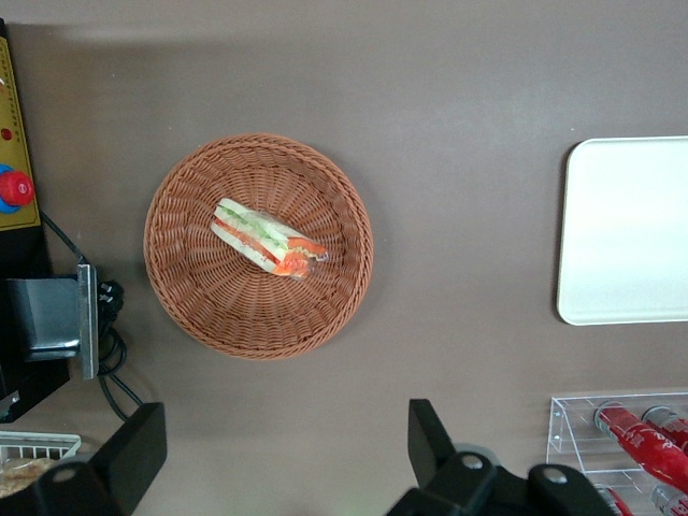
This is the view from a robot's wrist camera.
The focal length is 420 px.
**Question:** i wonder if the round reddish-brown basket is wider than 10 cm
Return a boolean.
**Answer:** true

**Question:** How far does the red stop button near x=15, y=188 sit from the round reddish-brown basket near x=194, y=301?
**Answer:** roughly 24.6 cm

